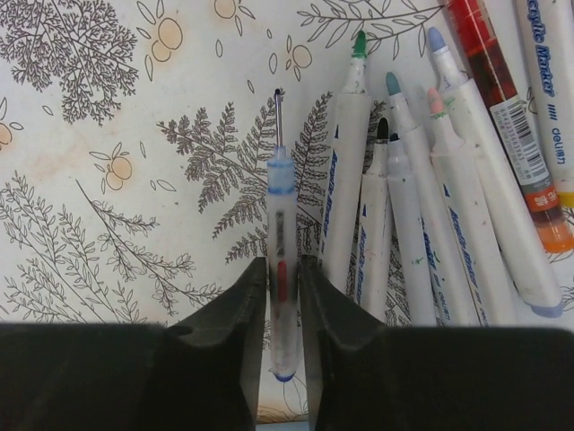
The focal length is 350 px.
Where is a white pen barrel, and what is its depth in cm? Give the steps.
Position in the image: (353, 107)
Edge pixels: (327, 190), (359, 194)
Size in pixels = √((359 - 327)² + (194 - 190)²) = 32 px
Physical size ≈ 1.2 cm
Depth = focal length · physical size / size in pixels = 350 · 1.2 / 32 = 13.1 cm
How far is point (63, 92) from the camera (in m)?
0.149
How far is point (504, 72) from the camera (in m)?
0.112
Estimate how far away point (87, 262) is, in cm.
17.3
